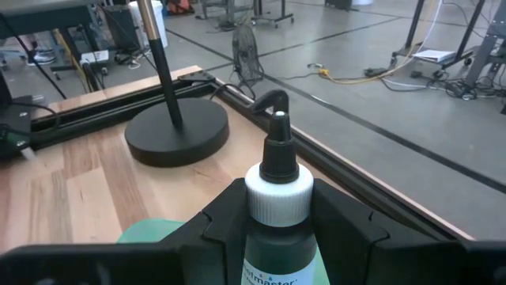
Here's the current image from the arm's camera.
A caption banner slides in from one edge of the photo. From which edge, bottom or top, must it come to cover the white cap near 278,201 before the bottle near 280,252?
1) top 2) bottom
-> 1) top
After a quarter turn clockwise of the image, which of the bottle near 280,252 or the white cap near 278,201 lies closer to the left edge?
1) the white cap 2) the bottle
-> 2) the bottle
